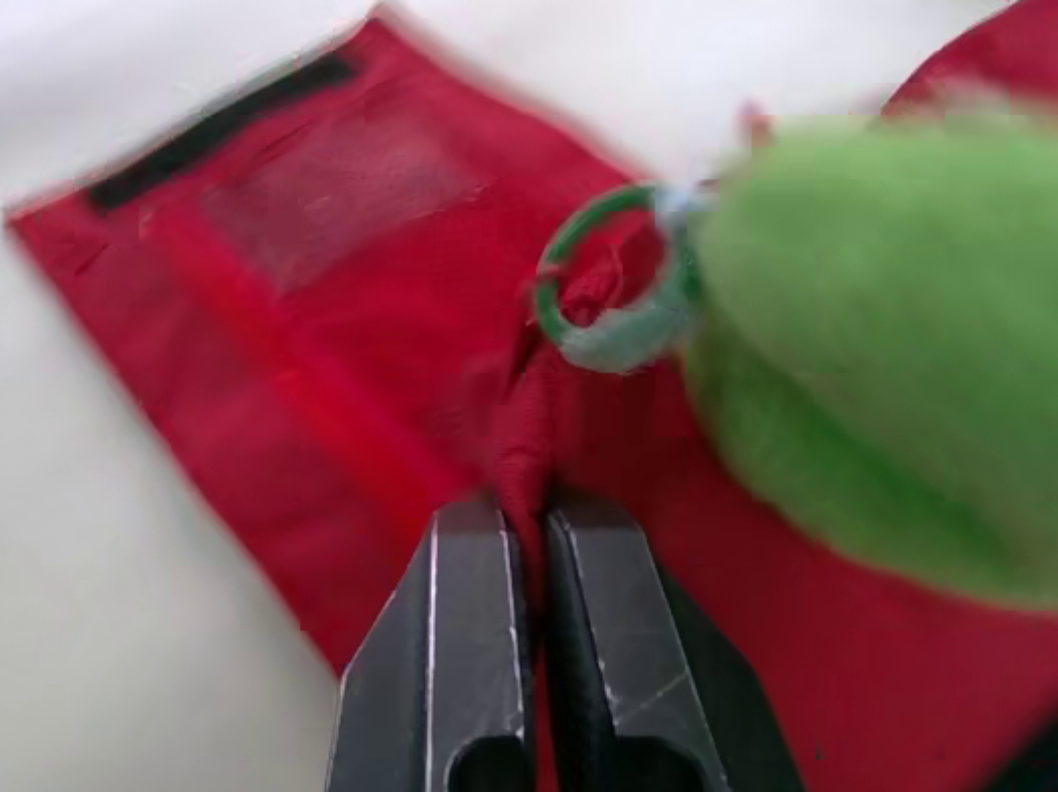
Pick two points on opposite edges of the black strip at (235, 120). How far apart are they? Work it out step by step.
Actual span ≈ 11.0 cm
Endpoints: (90, 200), (347, 60)
Apparent span = √((347 − 90)² + (200 − 60)²) = 293 px
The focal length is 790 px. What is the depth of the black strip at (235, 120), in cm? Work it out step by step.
Distance from the camera = focal length × actual span / apparent span = 790 × 11.0 / 293 = 29.7 cm
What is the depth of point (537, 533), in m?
0.079
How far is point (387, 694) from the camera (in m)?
0.062
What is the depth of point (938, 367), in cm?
7.3
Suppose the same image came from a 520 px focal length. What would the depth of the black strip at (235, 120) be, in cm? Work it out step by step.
Distance from the camera = focal length × actual span / apparent span = 520 × 11.0 / 293 = 19.5 cm
